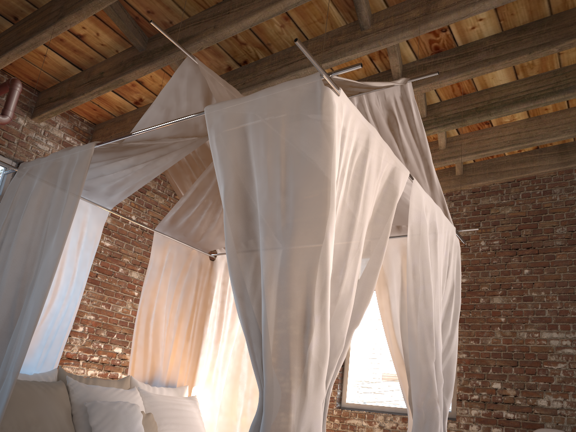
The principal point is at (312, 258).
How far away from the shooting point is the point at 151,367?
386 cm

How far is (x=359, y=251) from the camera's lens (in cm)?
202

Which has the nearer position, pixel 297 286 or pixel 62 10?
pixel 297 286

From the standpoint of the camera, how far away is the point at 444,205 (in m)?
3.25

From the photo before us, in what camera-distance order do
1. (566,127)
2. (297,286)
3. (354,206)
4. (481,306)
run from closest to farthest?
(297,286) → (354,206) → (566,127) → (481,306)

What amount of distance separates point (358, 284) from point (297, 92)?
83 cm

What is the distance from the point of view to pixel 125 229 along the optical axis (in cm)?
528

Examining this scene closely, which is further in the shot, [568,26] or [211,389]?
[211,389]

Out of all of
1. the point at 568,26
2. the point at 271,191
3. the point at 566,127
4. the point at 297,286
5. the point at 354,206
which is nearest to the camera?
the point at 297,286

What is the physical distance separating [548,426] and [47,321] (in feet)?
13.2

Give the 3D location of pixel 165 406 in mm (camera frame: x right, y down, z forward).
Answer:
(-1074, 1086, 3639)

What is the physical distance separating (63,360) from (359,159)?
12.4ft

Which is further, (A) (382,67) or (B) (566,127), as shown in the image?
(B) (566,127)

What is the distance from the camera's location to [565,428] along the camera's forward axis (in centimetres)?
419

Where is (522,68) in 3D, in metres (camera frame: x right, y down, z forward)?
(1.64, -1.50, 3.90)

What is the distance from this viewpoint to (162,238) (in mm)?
4038

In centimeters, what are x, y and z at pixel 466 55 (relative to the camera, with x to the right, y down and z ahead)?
(113, -150, 366)

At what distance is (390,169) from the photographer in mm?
2438

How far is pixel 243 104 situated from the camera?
213 centimetres

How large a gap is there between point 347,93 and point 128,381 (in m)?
2.56

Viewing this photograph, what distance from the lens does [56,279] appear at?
10.7 ft

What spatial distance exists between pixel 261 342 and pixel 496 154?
13.5 ft

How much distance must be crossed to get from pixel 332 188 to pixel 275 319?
0.51 meters
